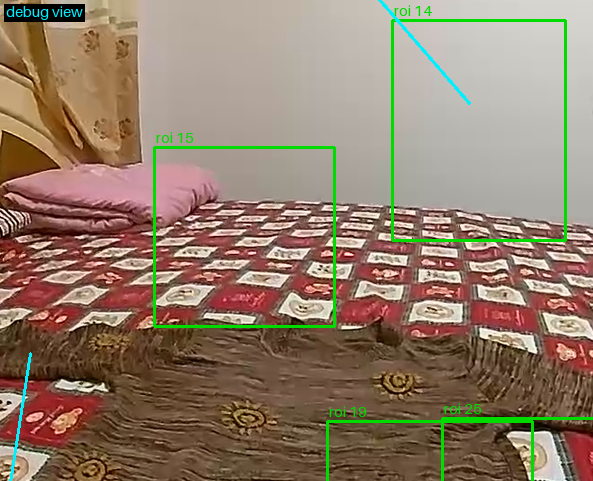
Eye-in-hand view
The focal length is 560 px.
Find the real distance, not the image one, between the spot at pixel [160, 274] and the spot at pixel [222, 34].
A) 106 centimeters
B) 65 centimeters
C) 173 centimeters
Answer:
C)
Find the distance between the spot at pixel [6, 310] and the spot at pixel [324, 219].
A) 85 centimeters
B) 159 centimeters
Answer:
A)
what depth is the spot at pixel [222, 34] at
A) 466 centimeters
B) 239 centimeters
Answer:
B)
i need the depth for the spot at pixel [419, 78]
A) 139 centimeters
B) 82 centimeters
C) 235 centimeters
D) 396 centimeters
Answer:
C)
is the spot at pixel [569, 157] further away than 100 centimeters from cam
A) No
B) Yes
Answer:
B)
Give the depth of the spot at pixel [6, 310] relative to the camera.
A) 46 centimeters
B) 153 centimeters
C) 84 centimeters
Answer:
C)
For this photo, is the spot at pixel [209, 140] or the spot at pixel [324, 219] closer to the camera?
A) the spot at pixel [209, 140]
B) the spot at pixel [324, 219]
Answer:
B)
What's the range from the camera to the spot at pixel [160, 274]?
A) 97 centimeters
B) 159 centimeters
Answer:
A)
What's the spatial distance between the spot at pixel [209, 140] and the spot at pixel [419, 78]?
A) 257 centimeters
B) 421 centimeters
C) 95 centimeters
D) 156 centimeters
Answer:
C)
